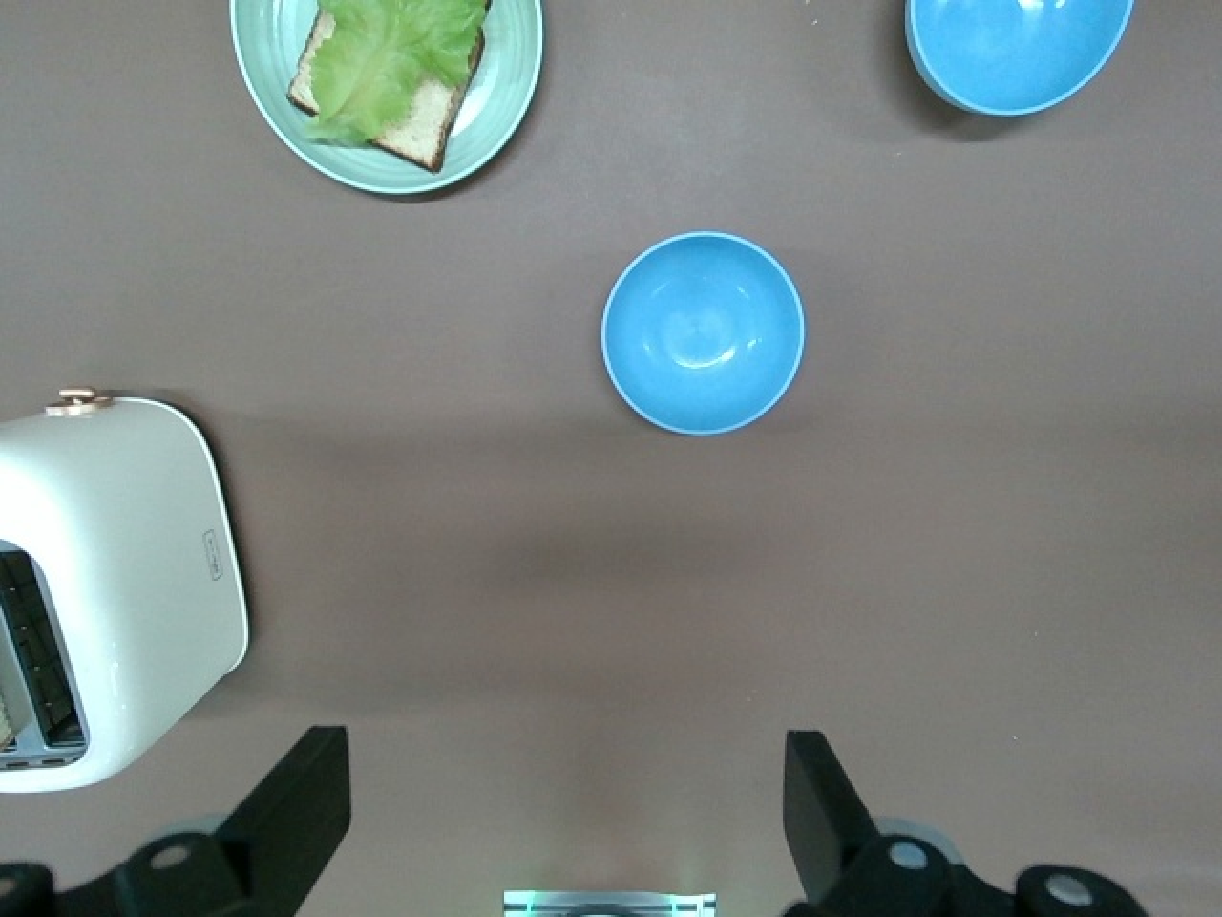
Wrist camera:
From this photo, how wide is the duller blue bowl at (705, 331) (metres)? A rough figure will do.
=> 0.14 metres
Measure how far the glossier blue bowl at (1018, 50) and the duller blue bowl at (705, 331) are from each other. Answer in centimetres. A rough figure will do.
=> 27 centimetres
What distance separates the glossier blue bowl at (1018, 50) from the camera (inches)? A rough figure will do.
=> 19 inches
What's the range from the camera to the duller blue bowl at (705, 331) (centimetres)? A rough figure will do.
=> 53 centimetres
